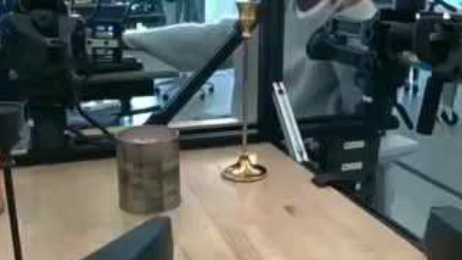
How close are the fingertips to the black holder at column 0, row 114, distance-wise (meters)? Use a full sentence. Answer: The straight-line distance between the gripper tips and the black holder at column 0, row 114 is 0.295 m.
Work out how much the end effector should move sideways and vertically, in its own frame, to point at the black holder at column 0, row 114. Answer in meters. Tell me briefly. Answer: You'd move 0.191 m left and 0.034 m down.
